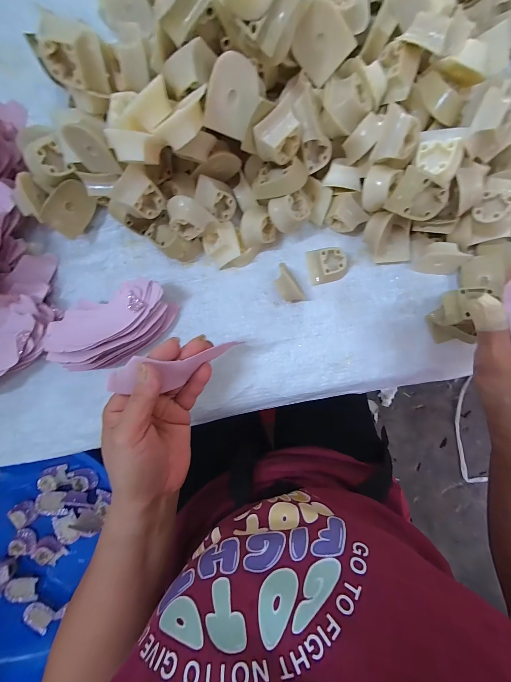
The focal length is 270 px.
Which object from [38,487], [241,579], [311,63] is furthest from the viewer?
[38,487]

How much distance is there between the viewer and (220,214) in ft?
1.010

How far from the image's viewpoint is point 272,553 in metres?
0.203

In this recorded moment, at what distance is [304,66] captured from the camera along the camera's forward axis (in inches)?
9.87

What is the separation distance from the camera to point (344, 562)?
18.9 centimetres

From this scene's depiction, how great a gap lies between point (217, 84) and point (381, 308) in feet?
0.890

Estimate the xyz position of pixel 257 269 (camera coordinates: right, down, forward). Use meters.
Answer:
(0.002, -0.088, 0.337)

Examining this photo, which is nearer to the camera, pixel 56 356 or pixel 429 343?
pixel 56 356

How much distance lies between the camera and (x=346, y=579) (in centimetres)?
18.0

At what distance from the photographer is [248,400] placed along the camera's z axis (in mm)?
333

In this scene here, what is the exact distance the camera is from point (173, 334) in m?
0.331

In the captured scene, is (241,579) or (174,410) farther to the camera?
(174,410)

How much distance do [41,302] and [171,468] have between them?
24.0cm

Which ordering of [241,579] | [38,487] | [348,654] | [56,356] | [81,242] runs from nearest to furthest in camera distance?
[348,654], [241,579], [56,356], [81,242], [38,487]

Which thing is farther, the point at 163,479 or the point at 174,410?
the point at 174,410

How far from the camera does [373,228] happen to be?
11.28 inches

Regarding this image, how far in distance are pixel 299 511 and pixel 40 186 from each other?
41.4 cm

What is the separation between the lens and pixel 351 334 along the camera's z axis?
33.4 cm

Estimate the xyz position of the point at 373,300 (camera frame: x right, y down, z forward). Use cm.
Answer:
(14.4, -5.0, 33.6)

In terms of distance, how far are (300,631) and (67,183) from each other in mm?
427

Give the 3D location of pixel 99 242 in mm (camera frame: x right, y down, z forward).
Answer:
(-187, -117, 329)

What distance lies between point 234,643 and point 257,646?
0.014 metres

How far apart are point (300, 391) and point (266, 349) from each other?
0.066 m
